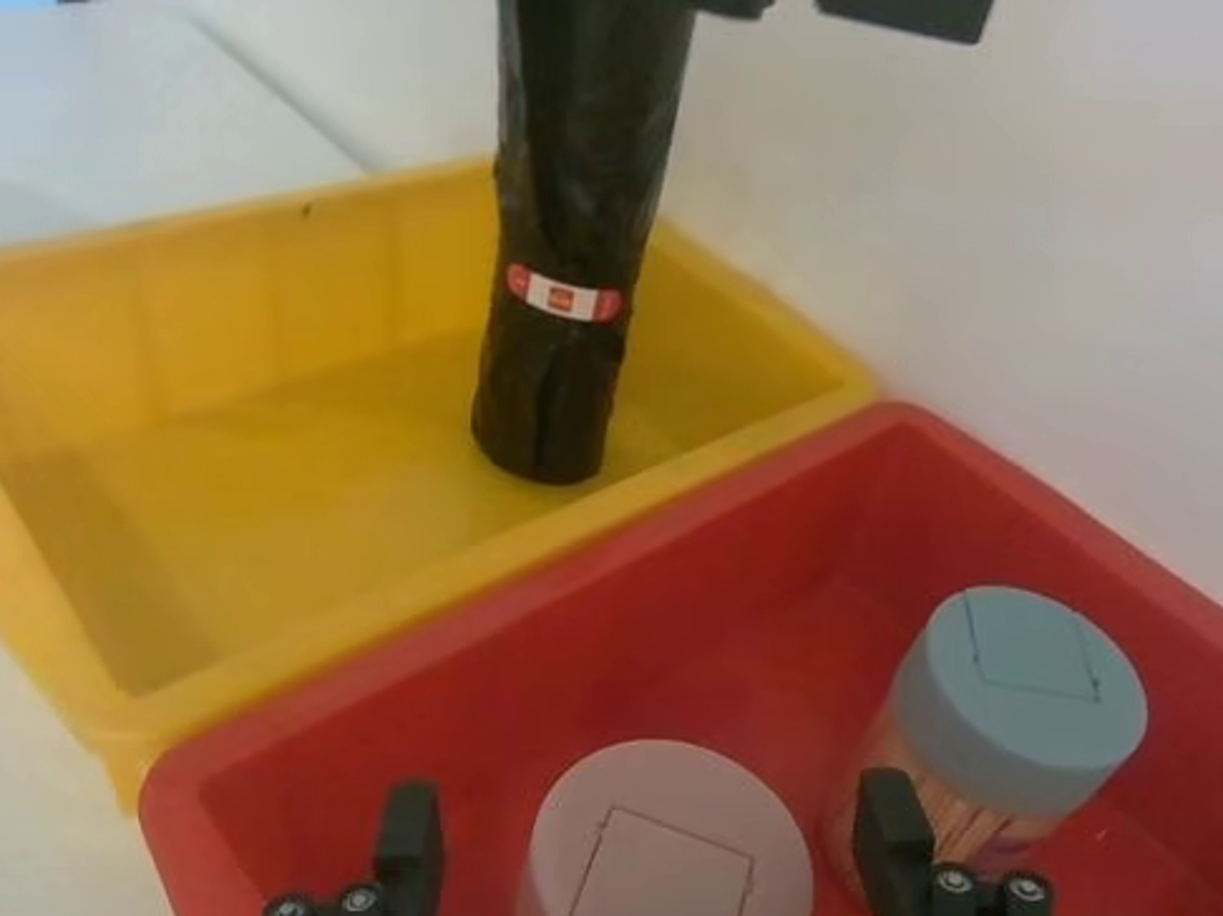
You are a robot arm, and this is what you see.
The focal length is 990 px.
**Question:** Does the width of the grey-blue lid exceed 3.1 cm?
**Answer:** yes

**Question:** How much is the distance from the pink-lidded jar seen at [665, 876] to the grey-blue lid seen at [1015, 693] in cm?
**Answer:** roughly 8.5 cm

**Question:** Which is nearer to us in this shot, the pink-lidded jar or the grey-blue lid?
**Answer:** the pink-lidded jar

